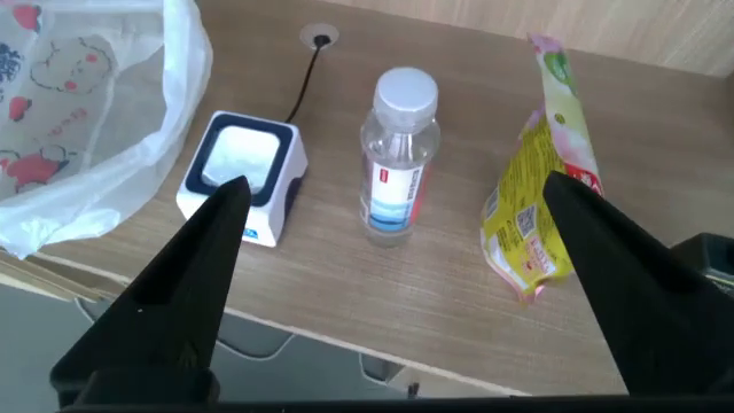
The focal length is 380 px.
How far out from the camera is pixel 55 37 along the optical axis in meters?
0.43

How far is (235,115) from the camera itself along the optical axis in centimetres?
36.6

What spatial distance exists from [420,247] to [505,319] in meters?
0.10

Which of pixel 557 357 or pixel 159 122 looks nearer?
pixel 557 357

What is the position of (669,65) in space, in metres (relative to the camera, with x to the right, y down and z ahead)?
(0.388, -0.176, 0.467)

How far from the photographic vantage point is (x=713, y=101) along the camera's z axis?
0.44 metres

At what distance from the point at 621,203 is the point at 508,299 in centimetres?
16.9

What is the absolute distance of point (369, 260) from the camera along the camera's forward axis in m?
0.36

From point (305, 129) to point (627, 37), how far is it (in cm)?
41.1

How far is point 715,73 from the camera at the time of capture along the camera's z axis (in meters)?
0.46

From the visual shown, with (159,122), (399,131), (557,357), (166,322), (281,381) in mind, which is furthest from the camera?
(281,381)

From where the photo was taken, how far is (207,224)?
0.310ft

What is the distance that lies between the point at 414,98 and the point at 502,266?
19.2 centimetres

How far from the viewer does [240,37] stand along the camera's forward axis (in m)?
0.51

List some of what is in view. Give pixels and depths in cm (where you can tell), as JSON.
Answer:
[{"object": "water bottle", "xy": [395, 155]}, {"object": "scanner", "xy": [243, 148], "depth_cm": 35.3}]

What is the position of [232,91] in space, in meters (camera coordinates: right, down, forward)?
(-0.162, -0.142, 0.466)

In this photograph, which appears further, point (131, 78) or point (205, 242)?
point (131, 78)

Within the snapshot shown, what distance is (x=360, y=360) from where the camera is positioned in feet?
3.01
